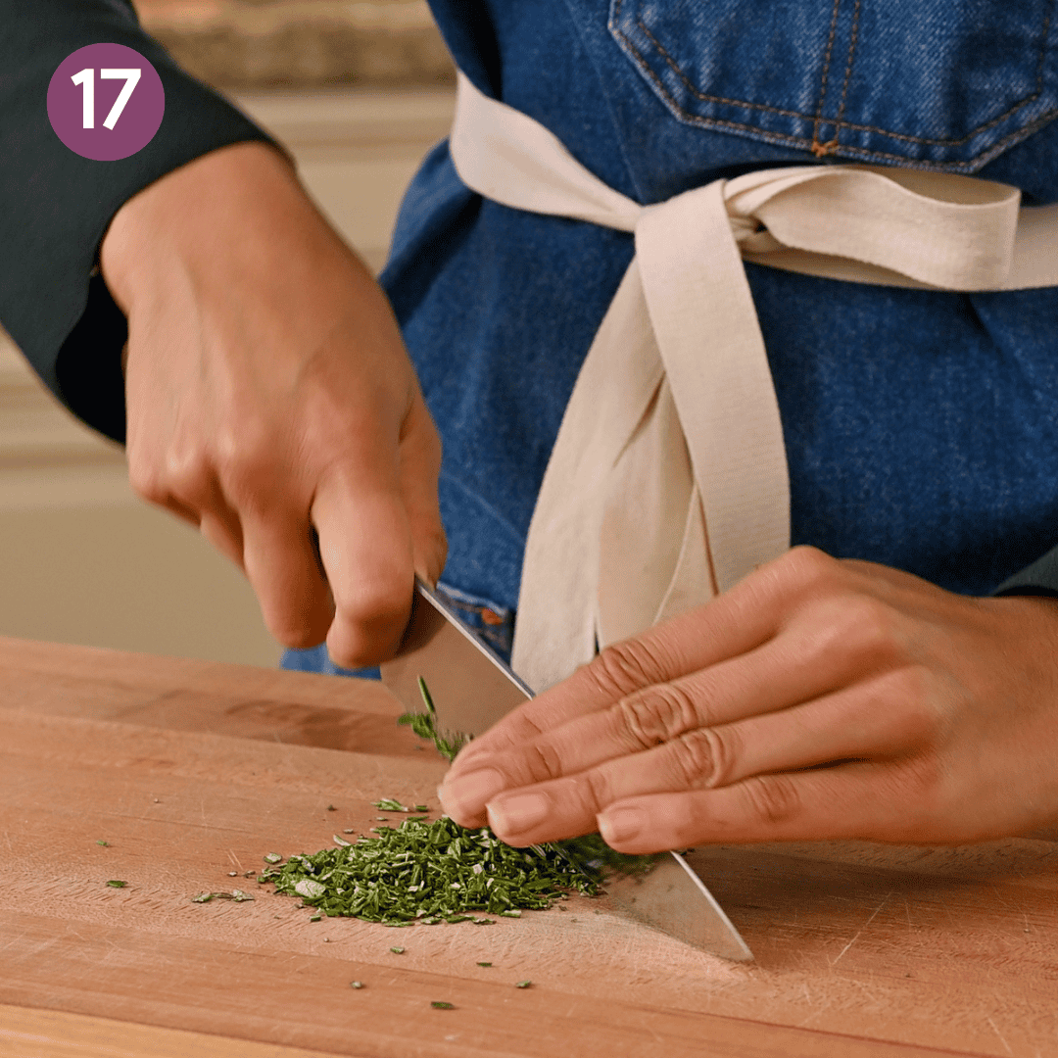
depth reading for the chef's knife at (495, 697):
66 cm
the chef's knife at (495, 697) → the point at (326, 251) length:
17 cm
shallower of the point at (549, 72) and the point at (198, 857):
The point at (198, 857)
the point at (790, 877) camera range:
65 cm
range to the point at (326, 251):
67 cm
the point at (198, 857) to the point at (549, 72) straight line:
34 cm
